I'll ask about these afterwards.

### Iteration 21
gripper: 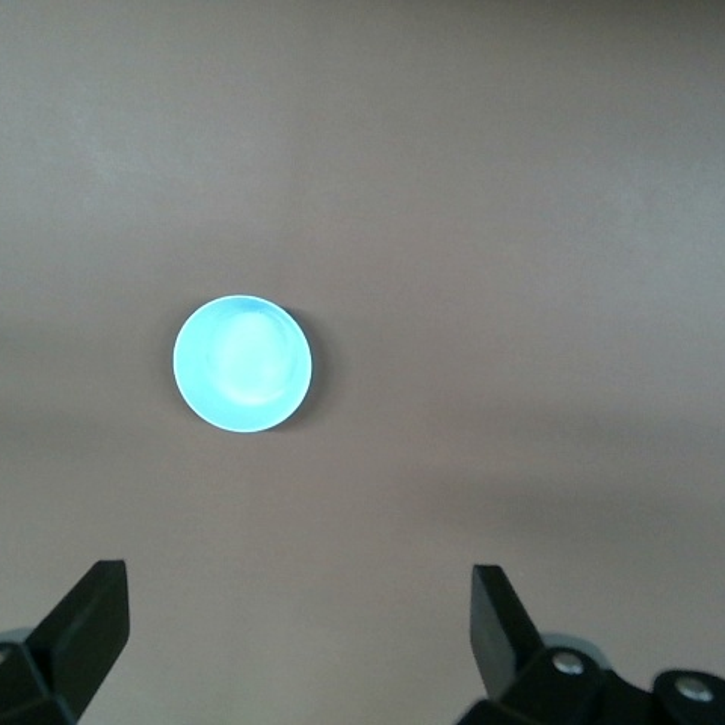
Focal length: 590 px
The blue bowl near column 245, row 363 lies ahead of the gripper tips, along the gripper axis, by 15.0in.
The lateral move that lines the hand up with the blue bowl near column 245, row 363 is 3.0in to the left.

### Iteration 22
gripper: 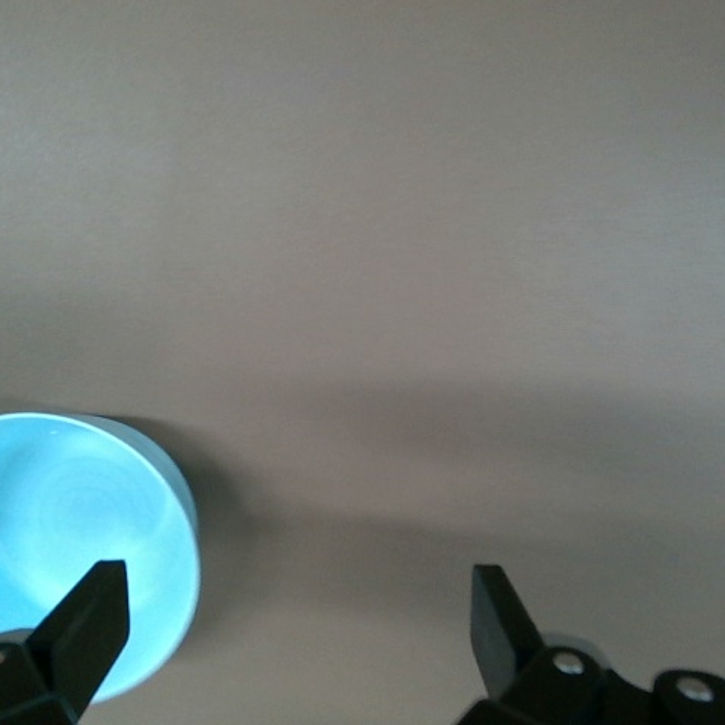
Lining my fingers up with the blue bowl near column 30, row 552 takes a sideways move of 5.1in to the left.
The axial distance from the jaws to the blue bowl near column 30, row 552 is 3.8in.
